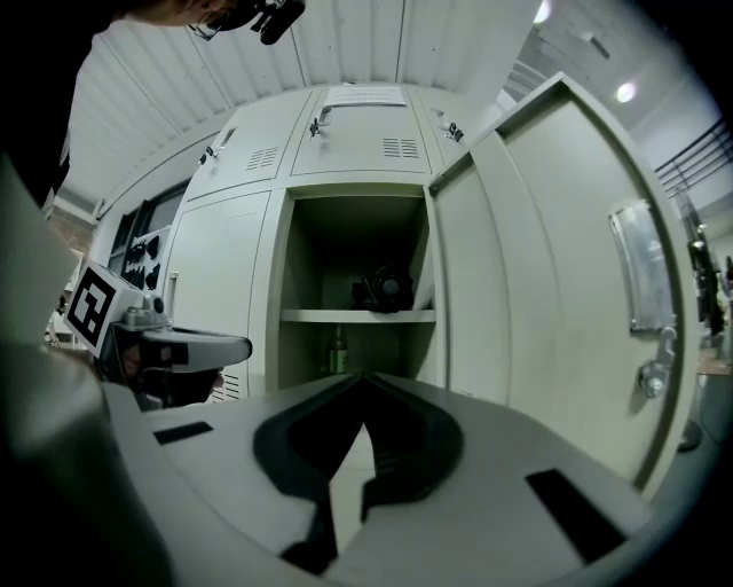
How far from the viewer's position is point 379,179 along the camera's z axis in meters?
0.264

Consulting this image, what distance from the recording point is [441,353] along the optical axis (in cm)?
22.7

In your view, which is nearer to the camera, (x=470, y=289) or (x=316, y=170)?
(x=470, y=289)

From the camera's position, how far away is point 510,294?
0.143 m

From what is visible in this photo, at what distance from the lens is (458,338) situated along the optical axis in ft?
0.685

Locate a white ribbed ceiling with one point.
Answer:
(379, 47)

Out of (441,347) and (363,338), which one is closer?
(441,347)

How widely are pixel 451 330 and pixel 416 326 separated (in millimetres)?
176

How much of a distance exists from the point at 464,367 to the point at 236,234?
0.404 m

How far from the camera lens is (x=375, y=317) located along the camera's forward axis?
0.279 metres

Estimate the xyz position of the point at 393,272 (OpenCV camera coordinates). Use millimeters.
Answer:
(40, -28, 260)

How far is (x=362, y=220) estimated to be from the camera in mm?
400

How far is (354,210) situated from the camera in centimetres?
35.4

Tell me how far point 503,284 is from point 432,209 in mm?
160

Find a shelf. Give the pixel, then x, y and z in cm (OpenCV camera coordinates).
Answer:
[357, 315], at (-1.5, 4.1, 28.1)

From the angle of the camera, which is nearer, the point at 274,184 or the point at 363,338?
the point at 274,184

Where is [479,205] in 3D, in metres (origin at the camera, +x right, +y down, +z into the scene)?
(0.139, -0.105, 0.180)

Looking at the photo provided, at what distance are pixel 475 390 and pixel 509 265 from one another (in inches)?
5.81

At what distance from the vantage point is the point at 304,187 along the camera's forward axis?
267mm
